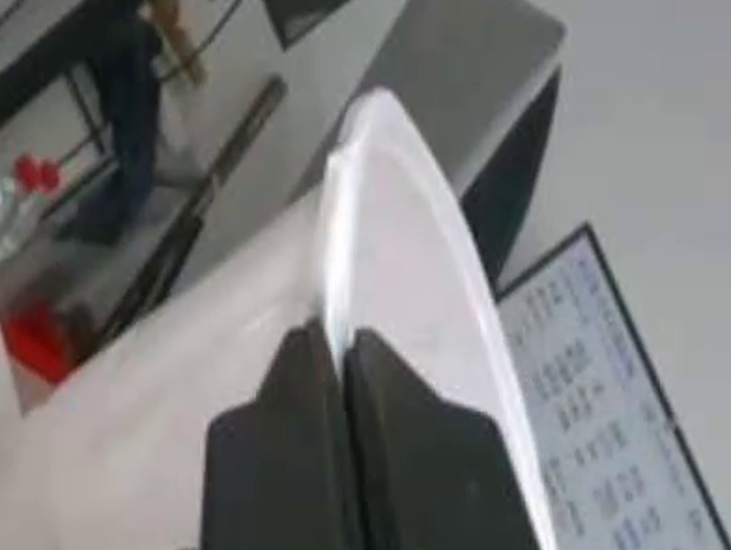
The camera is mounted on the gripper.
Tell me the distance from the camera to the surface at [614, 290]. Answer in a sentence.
It's 2.41 metres away.
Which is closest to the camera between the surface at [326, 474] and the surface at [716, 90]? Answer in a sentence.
The nearer one is the surface at [326, 474].
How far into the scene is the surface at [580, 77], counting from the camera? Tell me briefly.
Estimated at 2.47 metres.
